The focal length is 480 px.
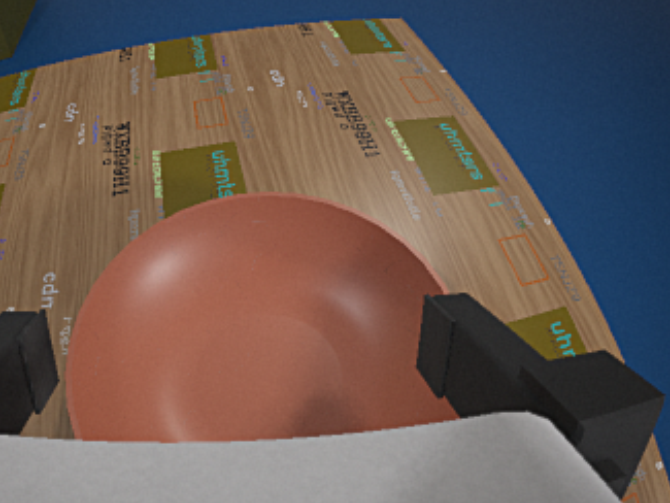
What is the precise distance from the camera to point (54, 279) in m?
0.254

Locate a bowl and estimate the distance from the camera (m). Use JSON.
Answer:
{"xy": [254, 328], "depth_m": 0.248}

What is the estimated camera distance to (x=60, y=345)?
9.08 inches

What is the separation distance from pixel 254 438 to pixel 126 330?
0.270 feet

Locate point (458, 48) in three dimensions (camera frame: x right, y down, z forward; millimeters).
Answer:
(541, -821, 1843)

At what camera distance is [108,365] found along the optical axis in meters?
0.204

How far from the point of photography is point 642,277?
1245 millimetres

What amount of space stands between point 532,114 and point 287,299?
1646mm

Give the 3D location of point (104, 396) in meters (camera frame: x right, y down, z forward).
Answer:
(-0.103, 0.068, 0.194)

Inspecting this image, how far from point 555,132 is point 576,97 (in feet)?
1.061

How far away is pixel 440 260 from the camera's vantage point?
11.48 inches

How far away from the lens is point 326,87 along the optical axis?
0.384m

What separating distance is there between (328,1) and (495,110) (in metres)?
0.950

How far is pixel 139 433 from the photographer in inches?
7.71

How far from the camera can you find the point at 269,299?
0.258 metres
